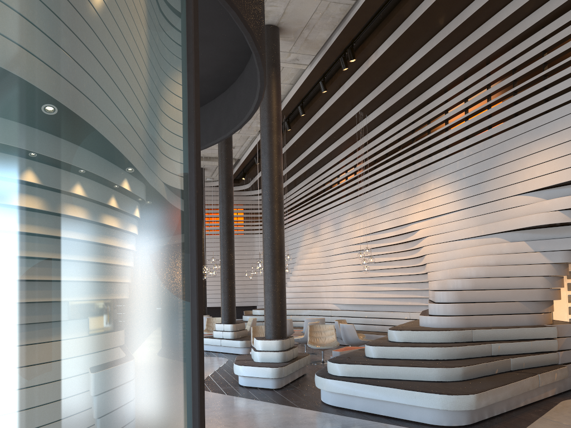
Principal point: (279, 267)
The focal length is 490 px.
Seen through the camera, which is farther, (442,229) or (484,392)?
(442,229)

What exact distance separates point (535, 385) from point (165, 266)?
20.1 ft

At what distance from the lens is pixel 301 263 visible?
16.4 meters

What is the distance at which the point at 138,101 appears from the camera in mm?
1213

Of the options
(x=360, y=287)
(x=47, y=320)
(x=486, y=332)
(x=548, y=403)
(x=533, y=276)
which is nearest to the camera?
(x=47, y=320)

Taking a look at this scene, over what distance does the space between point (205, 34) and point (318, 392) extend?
18.9 feet

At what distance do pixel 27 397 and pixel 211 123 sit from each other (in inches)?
97.6

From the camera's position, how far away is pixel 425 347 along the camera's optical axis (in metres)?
6.36

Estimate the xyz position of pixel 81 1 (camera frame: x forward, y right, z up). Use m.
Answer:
(1.11, -0.45, 0.60)

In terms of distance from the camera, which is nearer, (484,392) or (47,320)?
(47,320)

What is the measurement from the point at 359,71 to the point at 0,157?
9.89 meters

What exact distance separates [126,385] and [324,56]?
937 cm

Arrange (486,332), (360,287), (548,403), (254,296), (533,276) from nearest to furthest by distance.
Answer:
1. (548,403)
2. (486,332)
3. (533,276)
4. (360,287)
5. (254,296)

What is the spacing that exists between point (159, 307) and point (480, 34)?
27.1 ft

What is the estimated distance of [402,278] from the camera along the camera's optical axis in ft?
38.7

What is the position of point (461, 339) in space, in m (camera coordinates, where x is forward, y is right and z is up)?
(6.65, 2.46, -0.98)

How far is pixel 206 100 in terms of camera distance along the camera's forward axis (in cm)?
315

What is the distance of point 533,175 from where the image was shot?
7.20 meters

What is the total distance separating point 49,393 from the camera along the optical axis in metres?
1.01

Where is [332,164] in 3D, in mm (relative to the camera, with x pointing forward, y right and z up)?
(14737, 1584, 3091)

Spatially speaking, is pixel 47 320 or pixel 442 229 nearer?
pixel 47 320

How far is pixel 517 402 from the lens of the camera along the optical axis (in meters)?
5.94

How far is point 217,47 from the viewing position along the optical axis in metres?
2.47
